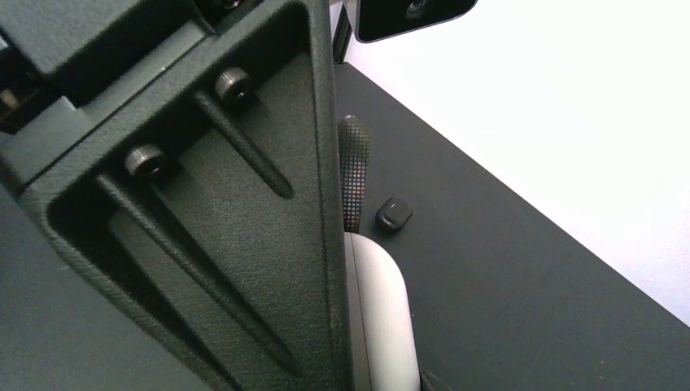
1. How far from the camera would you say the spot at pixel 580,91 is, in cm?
53 cm.
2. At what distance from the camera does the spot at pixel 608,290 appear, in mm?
516 mm.
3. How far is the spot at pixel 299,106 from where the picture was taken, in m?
0.07 m.
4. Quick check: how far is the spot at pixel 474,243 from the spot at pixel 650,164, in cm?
27 cm.
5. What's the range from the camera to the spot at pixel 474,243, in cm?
51 cm.
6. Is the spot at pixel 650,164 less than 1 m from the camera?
Yep.
